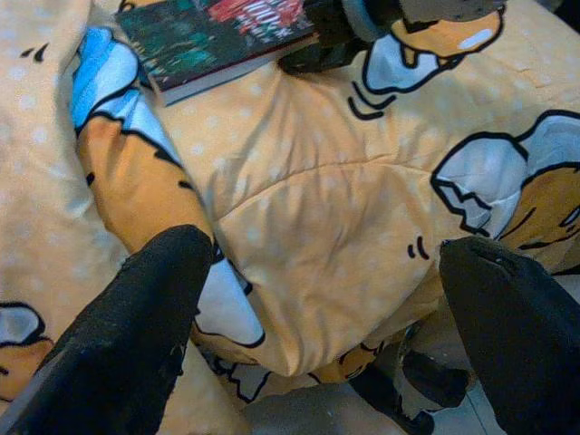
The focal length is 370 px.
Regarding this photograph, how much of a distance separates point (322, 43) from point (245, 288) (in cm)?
20.8

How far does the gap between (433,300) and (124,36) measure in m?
0.439

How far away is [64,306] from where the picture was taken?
26.6 cm

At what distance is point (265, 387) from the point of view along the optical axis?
0.542 m

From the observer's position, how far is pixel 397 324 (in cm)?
47.5

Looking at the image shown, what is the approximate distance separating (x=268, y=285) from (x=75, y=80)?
0.228m

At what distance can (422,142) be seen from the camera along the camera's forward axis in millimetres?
335

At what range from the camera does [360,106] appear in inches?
13.26

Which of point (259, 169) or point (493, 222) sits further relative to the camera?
point (493, 222)

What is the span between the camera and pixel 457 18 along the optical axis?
0.229 metres

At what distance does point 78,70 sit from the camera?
292 millimetres

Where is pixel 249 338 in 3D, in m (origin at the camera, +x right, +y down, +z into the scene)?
(-0.038, 0.101, 0.314)

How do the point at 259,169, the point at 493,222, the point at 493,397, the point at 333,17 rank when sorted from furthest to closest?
the point at 493,222
the point at 259,169
the point at 333,17
the point at 493,397

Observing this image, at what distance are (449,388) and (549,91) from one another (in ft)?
1.168

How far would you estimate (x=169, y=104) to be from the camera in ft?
1.055

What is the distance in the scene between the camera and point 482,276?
0.083 m

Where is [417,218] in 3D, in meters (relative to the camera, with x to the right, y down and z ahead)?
(0.114, -0.001, 0.343)

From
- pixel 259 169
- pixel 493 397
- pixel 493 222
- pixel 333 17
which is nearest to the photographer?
pixel 493 397

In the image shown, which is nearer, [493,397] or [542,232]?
[493,397]

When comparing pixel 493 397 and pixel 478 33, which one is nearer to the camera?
pixel 493 397

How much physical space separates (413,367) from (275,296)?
260 mm

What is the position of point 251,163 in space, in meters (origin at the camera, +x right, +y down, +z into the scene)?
(-0.035, -0.046, 0.303)

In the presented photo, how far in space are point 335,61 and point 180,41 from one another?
0.503 ft
